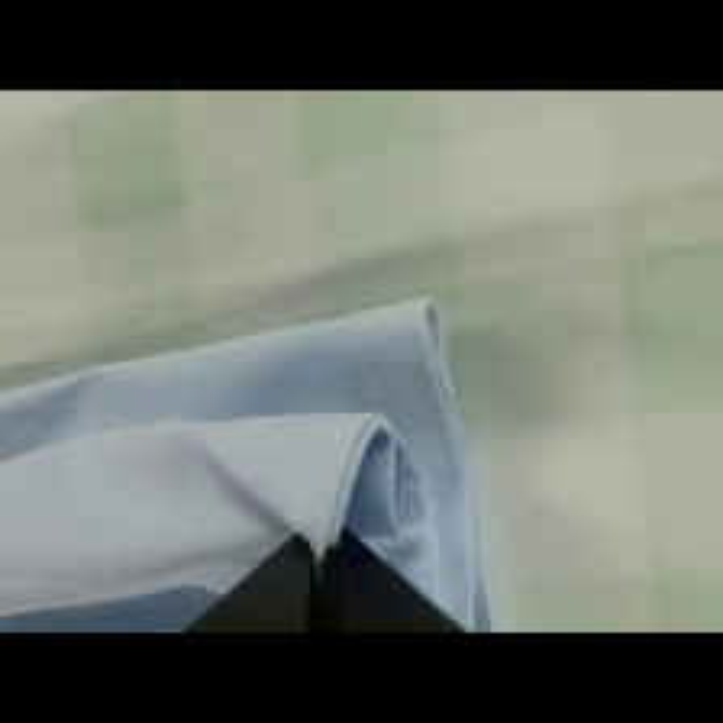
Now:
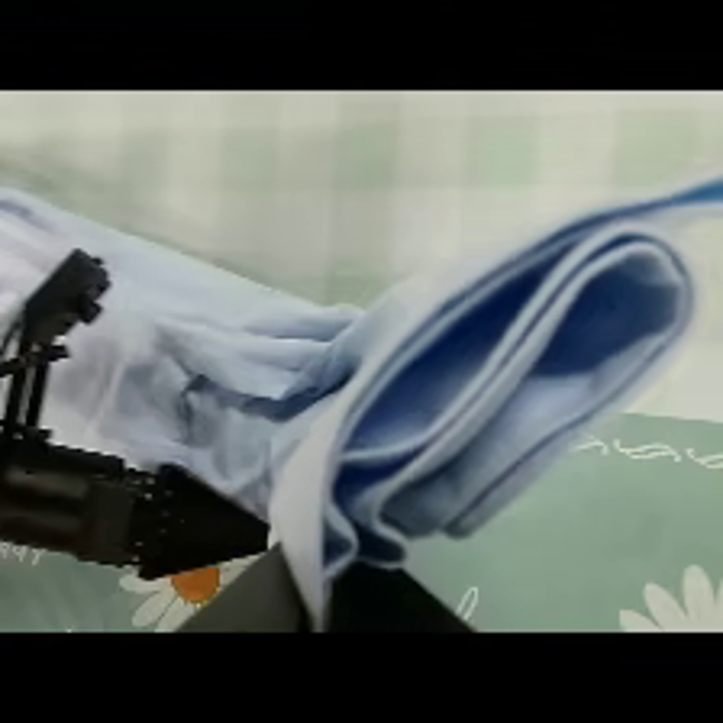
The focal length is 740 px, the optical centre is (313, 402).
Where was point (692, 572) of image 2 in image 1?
out of view
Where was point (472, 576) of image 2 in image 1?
out of view
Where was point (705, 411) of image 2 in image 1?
out of view
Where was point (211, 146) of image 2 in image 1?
out of view
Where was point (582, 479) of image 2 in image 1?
out of view
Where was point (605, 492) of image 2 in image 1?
out of view
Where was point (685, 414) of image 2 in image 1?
out of view
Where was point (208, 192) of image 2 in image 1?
out of view
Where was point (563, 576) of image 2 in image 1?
out of view
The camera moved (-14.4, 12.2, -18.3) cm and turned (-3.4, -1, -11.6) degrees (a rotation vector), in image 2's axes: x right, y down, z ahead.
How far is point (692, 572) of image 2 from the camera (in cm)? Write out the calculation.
In image 1: out of view, so can't triangulate
Estimated depth ≈ 37.5 cm
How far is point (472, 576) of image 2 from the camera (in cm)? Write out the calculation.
In image 1: out of view, so can't triangulate
Estimated depth ≈ 41.6 cm
